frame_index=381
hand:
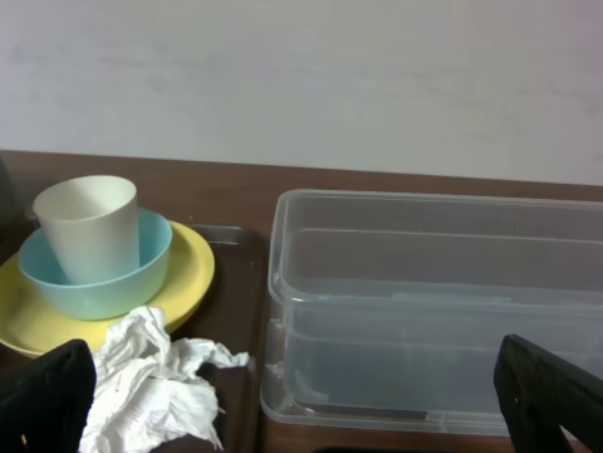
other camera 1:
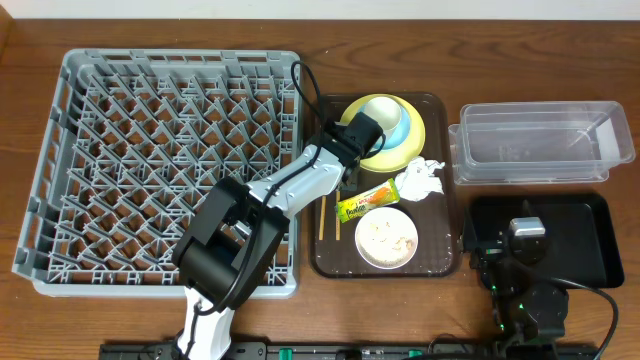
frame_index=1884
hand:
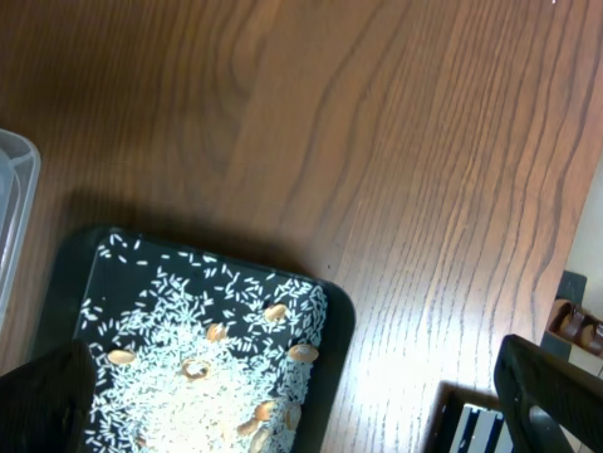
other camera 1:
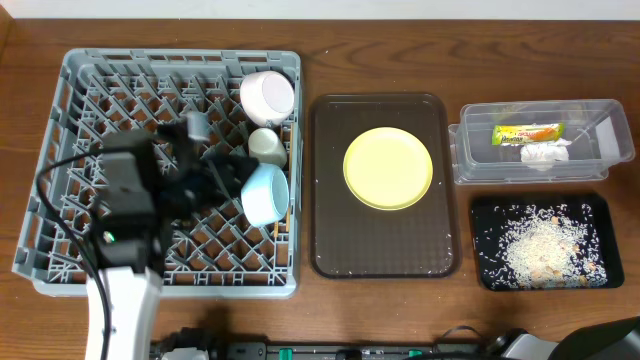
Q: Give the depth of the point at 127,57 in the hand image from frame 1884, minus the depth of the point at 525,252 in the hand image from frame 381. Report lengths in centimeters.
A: -7.8 centimeters
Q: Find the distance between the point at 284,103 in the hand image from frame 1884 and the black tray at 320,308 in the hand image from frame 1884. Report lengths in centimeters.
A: 15.0 centimeters
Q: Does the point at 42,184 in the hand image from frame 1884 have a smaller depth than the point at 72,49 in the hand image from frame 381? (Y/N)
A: Y
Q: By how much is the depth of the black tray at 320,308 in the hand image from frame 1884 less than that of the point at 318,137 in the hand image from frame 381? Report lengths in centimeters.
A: 29.5 centimeters
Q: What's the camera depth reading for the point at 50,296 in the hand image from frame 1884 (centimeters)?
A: 27.1 centimeters
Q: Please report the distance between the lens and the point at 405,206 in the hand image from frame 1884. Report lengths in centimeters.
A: 30.6 centimeters
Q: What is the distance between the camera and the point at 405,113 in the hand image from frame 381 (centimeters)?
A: 56.8 centimeters
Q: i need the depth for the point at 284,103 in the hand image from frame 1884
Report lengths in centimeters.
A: 29.1 centimeters
